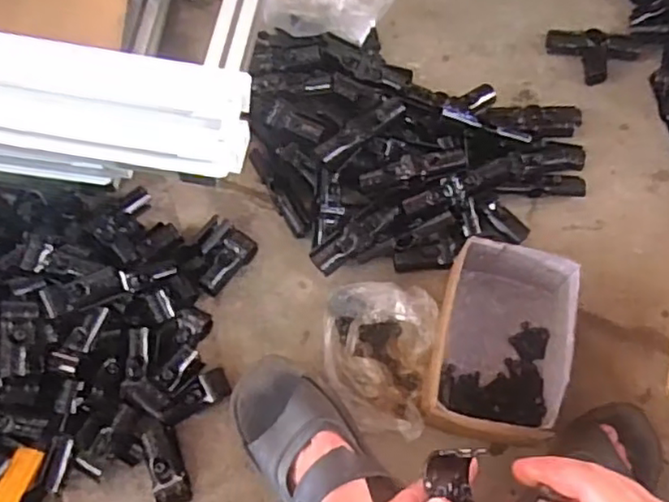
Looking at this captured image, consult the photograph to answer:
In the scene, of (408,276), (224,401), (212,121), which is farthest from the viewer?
(408,276)

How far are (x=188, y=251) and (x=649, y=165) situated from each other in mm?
636

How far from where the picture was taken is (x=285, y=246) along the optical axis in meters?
0.818

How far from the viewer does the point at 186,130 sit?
0.662 m

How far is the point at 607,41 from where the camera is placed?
0.968 m

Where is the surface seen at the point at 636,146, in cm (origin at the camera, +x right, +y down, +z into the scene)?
(43.3, -15.0, 90.7)

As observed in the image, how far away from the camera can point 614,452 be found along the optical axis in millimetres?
674

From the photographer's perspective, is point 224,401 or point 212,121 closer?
point 212,121

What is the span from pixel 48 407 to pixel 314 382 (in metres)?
0.277

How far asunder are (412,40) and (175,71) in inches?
16.72

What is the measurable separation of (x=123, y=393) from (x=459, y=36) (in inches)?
27.88

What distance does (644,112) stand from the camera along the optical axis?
0.936 meters

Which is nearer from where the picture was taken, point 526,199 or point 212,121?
point 212,121

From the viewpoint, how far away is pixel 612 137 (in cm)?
89.1

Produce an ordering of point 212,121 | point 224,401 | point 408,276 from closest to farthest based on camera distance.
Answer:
1. point 212,121
2. point 224,401
3. point 408,276

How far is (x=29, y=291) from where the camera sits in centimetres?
69.6

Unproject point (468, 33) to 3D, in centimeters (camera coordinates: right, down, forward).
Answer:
(21.2, -34.2, 100.8)

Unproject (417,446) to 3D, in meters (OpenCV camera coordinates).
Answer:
(0.091, 0.212, 0.702)

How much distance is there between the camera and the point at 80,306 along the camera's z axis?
0.703 metres

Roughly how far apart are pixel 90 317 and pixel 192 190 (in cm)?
22.2

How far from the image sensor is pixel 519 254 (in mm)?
725

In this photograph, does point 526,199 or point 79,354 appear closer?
point 79,354

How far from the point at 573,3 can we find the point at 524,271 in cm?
54.5
